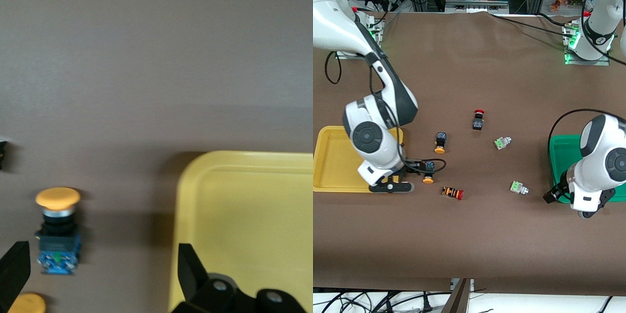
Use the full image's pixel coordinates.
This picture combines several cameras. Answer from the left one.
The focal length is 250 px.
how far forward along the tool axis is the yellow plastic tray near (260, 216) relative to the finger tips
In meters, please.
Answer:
The yellow plastic tray near (260, 216) is 0.085 m ahead.
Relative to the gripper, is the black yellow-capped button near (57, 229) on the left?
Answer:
Yes.
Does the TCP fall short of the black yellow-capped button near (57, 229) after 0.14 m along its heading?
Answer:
No.
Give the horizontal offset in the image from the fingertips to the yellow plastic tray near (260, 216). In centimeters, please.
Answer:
About 14.8 cm to the right, I think.
